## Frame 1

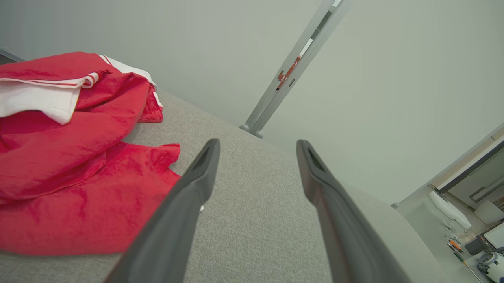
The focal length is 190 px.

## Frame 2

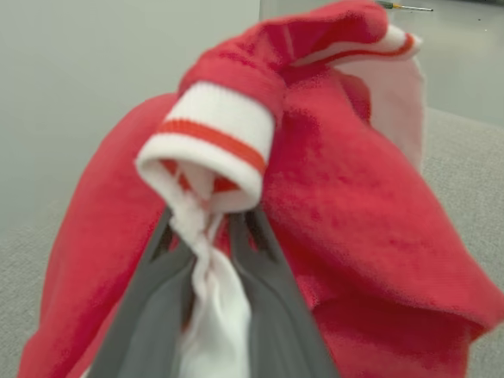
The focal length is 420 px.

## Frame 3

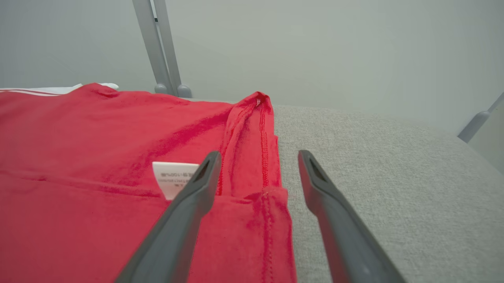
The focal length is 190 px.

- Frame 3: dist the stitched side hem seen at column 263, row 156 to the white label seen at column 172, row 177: 8.7 centimetres
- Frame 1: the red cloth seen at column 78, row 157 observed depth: 18.2 centimetres
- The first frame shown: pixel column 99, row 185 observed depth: 18.3 centimetres
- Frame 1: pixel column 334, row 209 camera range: 7.0 centimetres
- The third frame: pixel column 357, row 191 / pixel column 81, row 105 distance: 33.0 centimetres
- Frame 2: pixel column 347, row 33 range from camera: 10.3 centimetres
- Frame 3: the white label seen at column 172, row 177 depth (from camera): 11.7 centimetres
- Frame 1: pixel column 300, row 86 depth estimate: 72.9 centimetres
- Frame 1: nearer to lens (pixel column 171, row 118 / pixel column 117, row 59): pixel column 171, row 118
